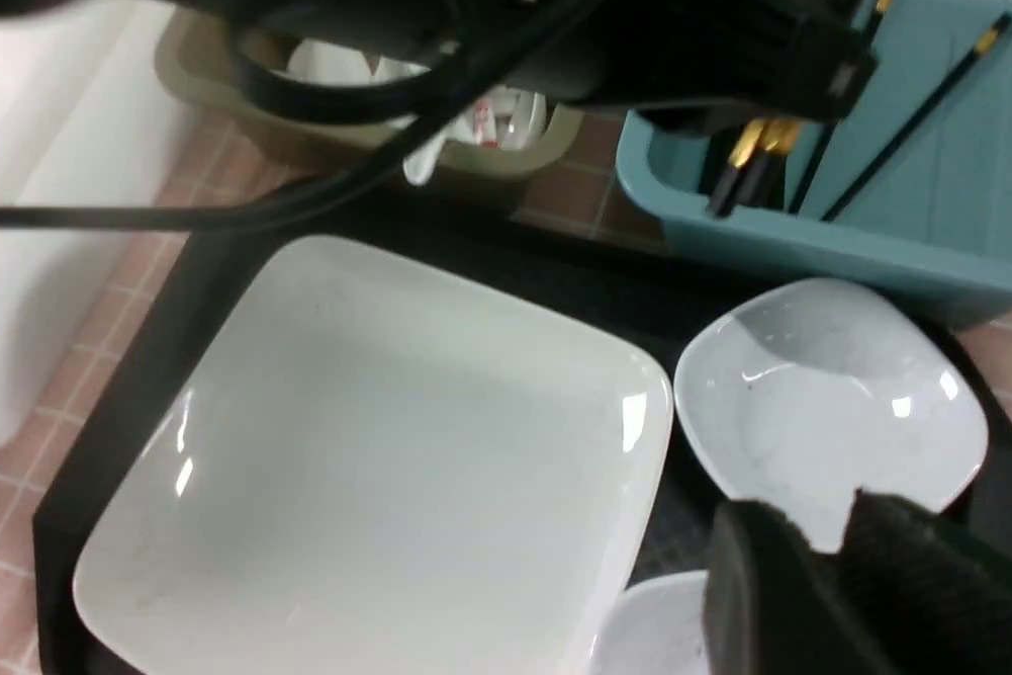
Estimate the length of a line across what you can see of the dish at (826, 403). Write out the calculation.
Actual size ≈ 12.8 cm
Opposite edges: (717, 483), (936, 349)
Size in pixels = √((936 - 717)² + (483 - 349)²) = 257 px
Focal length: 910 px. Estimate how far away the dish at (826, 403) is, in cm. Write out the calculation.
Depth = focal length × actual size / size in pixels = 910 × 12.8 / 257 = 45.3 cm
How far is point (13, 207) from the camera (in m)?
0.403
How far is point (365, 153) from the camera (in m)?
0.466
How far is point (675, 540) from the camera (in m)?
0.439
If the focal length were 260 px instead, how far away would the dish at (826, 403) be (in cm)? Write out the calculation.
Depth = focal length × actual size / size in pixels = 260 × 12.8 / 257 = 12.9 cm
